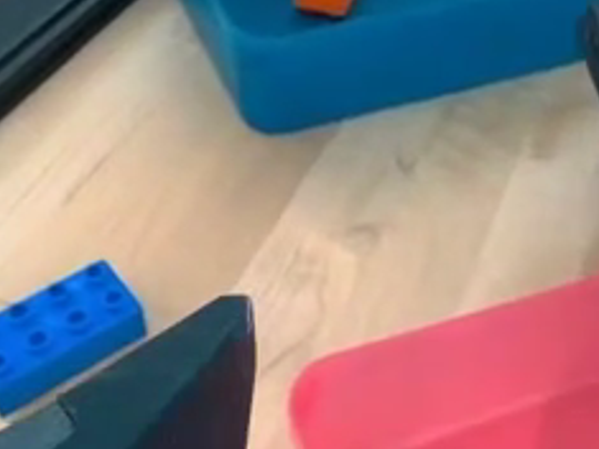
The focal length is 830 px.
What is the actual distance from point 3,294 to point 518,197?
24.2 cm

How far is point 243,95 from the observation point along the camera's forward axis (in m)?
0.413

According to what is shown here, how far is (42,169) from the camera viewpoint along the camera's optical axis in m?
0.412

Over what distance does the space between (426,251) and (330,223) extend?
0.157 feet

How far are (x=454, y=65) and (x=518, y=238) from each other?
0.107 metres

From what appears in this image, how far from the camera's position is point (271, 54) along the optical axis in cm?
38.7

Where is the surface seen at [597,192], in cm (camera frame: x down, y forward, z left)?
(-1.6, 40.9, -15.2)

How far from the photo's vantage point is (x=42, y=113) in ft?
1.442

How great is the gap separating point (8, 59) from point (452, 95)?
0.238 m

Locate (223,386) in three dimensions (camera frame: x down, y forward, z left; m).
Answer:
(0.017, 0.091, 0.008)

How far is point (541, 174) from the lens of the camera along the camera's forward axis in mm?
417

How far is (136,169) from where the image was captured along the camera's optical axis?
0.414m

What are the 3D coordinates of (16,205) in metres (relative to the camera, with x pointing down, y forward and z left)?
(-0.009, 0.396, 0.131)

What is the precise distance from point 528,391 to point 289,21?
0.274 meters

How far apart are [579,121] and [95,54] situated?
0.274 metres

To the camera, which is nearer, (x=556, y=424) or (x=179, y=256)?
(x=556, y=424)

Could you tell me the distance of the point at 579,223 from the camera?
0.395 m

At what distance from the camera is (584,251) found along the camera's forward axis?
1.255 feet

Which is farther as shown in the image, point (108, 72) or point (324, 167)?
point (108, 72)

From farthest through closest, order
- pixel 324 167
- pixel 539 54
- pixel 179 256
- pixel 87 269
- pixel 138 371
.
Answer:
pixel 539 54 > pixel 324 167 > pixel 179 256 > pixel 87 269 > pixel 138 371

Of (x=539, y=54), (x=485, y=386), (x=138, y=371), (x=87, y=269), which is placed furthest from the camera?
(x=539, y=54)

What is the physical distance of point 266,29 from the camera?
490 millimetres

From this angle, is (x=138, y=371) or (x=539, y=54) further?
(x=539, y=54)
